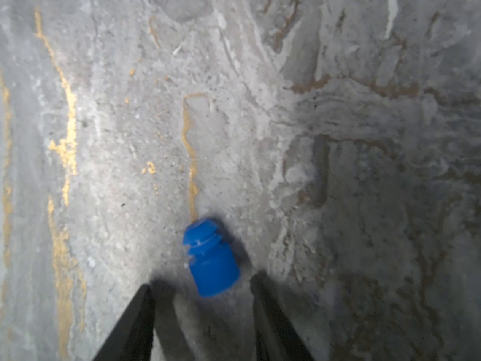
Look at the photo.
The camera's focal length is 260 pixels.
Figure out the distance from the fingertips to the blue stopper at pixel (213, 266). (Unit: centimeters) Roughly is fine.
2

